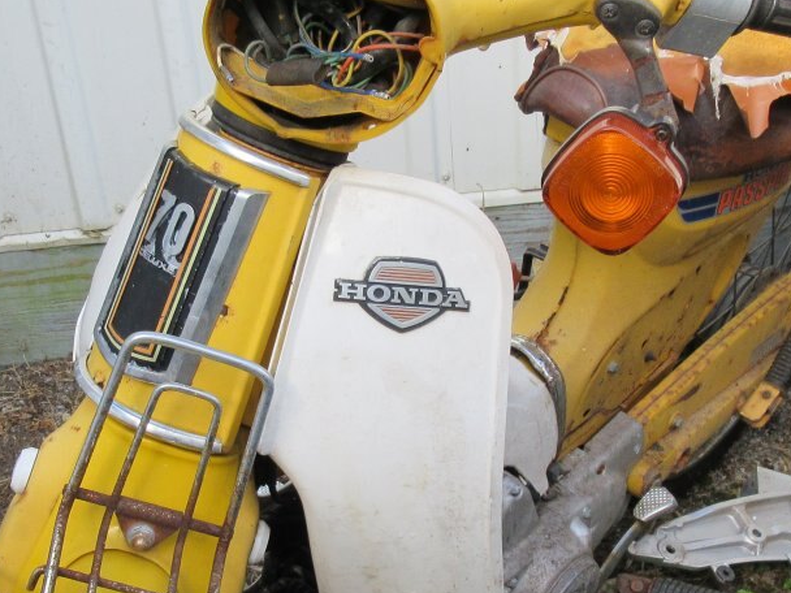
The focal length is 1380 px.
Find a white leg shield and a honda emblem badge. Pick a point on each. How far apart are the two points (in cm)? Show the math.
White leg shield: at (405, 450), depth ≈ 106.4 cm
Honda emblem badge: at (402, 293), depth ≈ 105.7 cm
Difference in the image plane ≈ 12.1 cm
Depth difference = 106.4 - 105.7 = 0.7 cm
Total distance = √(difference in the image plane² + depth difference²) = √(12.1² + 0.7²) = 12.1 cm
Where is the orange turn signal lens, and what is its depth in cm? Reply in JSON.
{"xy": [613, 182], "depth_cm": 106.7}
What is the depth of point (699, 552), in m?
1.61
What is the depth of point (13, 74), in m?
1.92
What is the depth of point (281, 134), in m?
1.04
